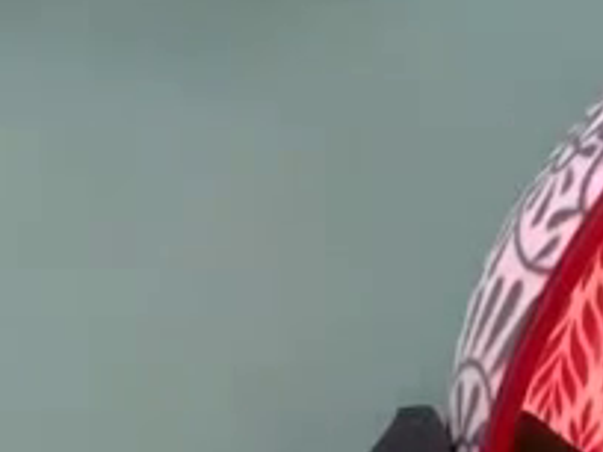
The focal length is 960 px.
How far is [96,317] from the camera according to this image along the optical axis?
20.6 centimetres

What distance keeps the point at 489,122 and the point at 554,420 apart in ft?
0.324

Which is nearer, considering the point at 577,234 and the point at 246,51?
the point at 577,234

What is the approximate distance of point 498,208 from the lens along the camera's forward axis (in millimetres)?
202

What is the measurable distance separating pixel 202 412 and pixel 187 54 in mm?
78

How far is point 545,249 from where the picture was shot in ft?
0.305

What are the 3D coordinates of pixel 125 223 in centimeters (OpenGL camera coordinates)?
(-3.7, 0.0, -20.9)

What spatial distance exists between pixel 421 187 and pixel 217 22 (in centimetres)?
5.8

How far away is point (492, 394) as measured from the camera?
8.7 centimetres

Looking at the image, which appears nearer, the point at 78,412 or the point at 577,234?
the point at 577,234

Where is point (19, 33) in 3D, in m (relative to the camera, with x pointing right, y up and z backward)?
(-0.062, 0.042, -0.220)

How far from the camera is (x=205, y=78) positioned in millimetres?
214

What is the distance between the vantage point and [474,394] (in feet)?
0.302

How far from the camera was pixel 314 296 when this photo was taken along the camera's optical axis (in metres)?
0.202

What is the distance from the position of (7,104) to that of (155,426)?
0.078 m

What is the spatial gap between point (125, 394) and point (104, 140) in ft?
0.181

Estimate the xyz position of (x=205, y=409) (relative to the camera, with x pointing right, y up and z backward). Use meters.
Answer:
(-0.020, -0.038, -0.200)

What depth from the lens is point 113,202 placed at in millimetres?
210

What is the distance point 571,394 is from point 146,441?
10.7 centimetres

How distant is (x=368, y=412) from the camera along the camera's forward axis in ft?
0.644

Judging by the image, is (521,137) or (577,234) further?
(521,137)
